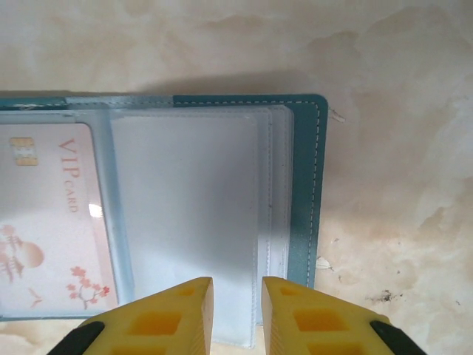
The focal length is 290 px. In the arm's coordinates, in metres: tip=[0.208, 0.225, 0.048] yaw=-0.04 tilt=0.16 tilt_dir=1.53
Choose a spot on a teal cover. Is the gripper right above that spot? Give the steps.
Teal cover: at (303, 186)
Going straight down, the gripper lands at: (237, 237)
Gap right in the image ≈ 0.029 m
Gap up in the image ≈ 0.022 m
Image right, in the arm's axes = (cos(yaw), sin(yaw)) = (cos(-0.04), sin(-0.04)) = (0.999, -0.040)
Image up, in the arm's axes = (-sin(yaw), cos(yaw)) = (0.040, 0.999)
Move = gap right × image right + gap up × image up = 0.029 × (0.999, -0.040) + 0.022 × (0.040, 0.999) = (0.030, 0.021) m
Target = tip + move = (0.208, 0.225) + (0.030, 0.021) = (0.238, 0.246) m
Length of the move = √(0.030² + 0.021²) = 0.037 m
Lined up (within 0.02 m)? 0.037 ≥ 0.02, so no
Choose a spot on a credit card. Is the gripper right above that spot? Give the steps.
Credit card: at (44, 222)
Going straight down, the gripper lands at: (237, 237)
Gap right in the image ≈ -0.081 m
Gap up in the image ≈ 0.009 m
Image right, in the arm's axes = (cos(yaw), sin(yaw)) = (cos(-0.04), sin(-0.04)) = (0.999, -0.040)
Image up, in the arm's axes = (-sin(yaw), cos(yaw)) = (0.040, 0.999)
Move = gap right × image right + gap up × image up = -0.081 × (0.999, -0.040) + 0.009 × (0.040, 0.999) = (-0.081, 0.012) m
Target = tip + move = (0.208, 0.225) + (-0.081, 0.012) = (0.127, 0.237) m
Length of the move = √((-0.081)² + 0.012²) = 0.082 m
Lined up (within 0.02 m)? 0.082 ≥ 0.02, so no
